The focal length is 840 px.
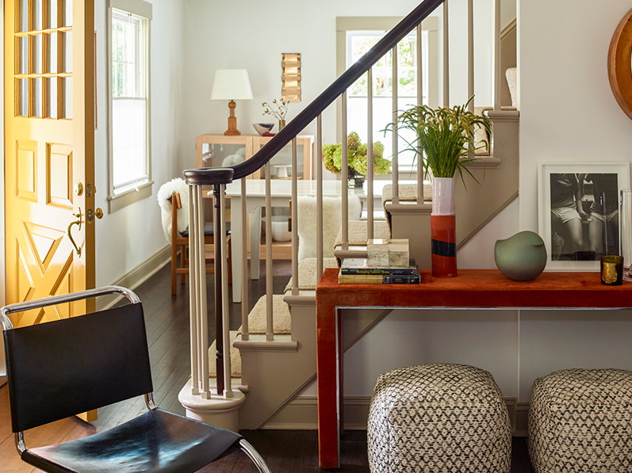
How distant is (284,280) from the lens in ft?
20.8

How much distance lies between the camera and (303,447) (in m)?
3.25

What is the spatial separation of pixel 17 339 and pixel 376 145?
4403 mm

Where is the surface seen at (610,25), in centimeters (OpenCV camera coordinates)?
(114, -82, 318)

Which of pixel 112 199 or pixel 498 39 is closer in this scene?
pixel 498 39

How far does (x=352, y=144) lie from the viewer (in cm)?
615

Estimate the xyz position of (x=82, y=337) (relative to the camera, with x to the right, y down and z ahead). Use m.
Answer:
(-0.66, 0.28, 2.39)

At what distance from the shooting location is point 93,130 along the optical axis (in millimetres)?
3552

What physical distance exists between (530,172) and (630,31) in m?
0.64

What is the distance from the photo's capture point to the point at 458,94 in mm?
8105

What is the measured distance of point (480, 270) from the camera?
3279mm

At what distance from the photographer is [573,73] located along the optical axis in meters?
3.22

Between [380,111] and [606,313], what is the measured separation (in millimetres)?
5135

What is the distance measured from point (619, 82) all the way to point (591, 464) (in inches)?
55.9

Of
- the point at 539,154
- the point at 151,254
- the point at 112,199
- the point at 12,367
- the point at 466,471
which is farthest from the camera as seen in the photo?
the point at 151,254

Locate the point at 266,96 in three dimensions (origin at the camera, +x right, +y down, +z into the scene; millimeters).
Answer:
(-478, -1355, 8149)

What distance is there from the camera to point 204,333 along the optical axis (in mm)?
3252

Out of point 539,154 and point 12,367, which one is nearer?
point 12,367

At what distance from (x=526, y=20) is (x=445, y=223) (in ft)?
2.82

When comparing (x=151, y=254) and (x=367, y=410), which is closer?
(x=367, y=410)

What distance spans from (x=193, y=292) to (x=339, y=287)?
0.63 meters

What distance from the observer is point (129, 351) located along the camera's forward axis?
2489 millimetres

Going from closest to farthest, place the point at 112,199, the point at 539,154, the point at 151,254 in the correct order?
the point at 539,154, the point at 112,199, the point at 151,254
